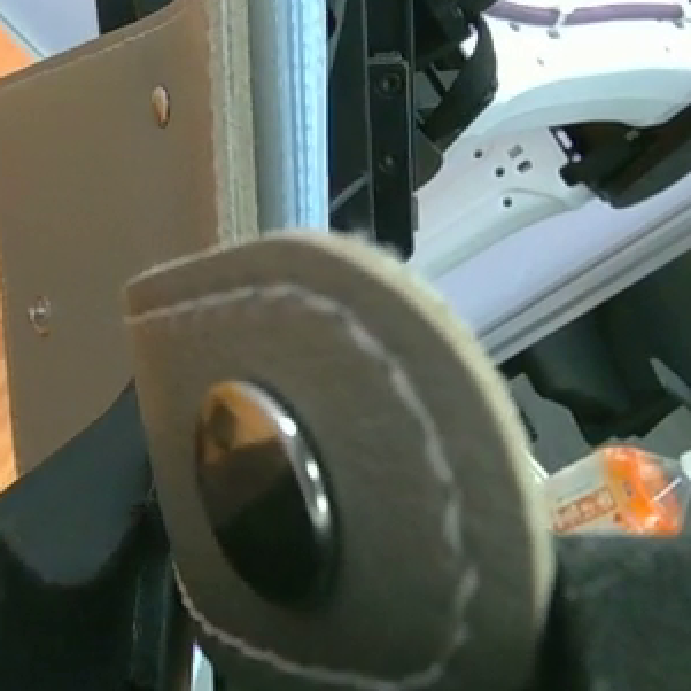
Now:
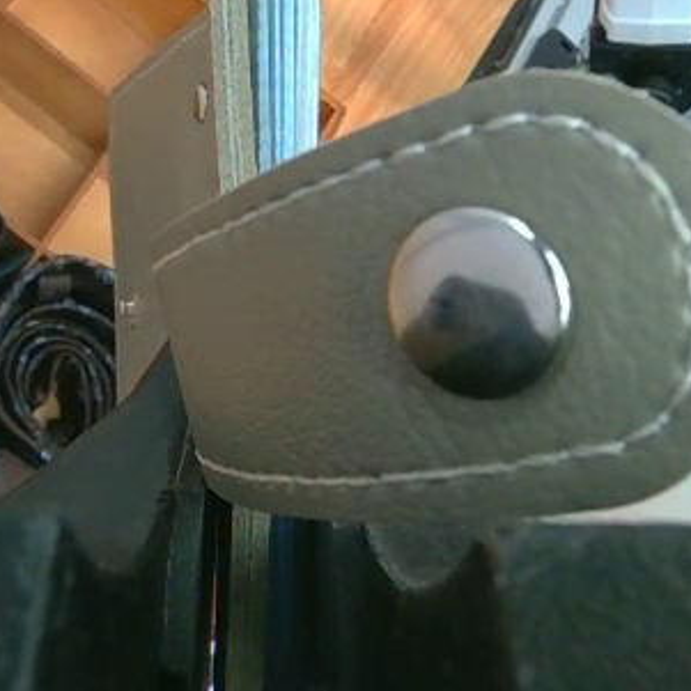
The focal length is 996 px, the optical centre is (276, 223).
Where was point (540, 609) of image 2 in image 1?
on the gripper
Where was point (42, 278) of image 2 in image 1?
out of view
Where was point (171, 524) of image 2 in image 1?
on the gripper
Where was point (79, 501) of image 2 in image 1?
on the gripper
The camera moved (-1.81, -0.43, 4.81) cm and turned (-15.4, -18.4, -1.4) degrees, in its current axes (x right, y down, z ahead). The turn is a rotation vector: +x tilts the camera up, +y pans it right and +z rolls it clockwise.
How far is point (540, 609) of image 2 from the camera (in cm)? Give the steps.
In image 1: it moves with the camera, so can't triangulate
Depth ≈ 3.4 cm
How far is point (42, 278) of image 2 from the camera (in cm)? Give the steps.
In image 1: out of view, so can't triangulate
Depth ≈ 39.2 cm
